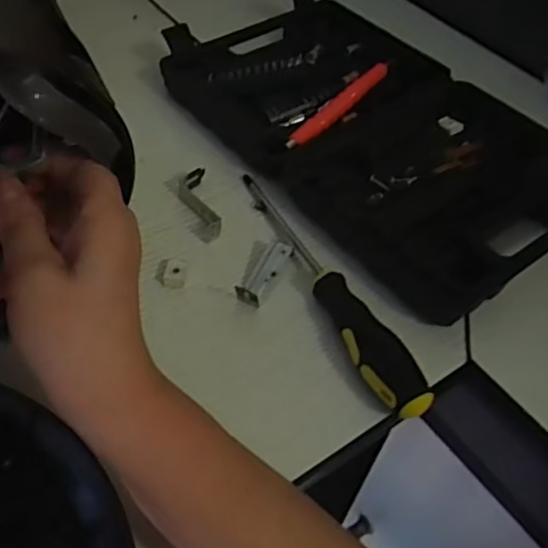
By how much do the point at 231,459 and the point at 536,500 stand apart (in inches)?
10.48

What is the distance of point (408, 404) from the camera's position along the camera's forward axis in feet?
1.20

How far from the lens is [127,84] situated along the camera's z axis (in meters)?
0.56

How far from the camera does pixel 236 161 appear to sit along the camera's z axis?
50.4 cm

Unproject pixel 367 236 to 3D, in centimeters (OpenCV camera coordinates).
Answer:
(6.6, -2.8, 45.8)

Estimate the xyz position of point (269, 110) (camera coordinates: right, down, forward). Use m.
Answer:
(-0.005, -0.140, 0.532)

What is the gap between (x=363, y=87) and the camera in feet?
1.82

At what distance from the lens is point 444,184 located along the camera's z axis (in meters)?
0.51

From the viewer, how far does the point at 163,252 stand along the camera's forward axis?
1.458 ft

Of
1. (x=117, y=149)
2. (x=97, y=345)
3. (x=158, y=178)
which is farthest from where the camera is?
(x=158, y=178)

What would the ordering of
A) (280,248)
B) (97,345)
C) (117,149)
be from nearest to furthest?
(97,345)
(117,149)
(280,248)

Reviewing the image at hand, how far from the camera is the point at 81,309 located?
23.9 cm

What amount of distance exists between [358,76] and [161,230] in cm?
24.6

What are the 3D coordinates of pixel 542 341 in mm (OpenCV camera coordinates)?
(182, 45, 452)

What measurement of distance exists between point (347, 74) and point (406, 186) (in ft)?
0.48

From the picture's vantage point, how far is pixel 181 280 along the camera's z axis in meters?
0.42

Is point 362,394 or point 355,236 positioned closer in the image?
point 362,394

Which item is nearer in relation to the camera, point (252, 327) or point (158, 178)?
point (252, 327)

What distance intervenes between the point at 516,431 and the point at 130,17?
52.6cm

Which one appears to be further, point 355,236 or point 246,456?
point 355,236

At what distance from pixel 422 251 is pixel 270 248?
0.10 meters

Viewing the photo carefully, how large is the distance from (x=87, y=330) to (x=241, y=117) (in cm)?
33.2

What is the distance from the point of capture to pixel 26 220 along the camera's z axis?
25.0 cm
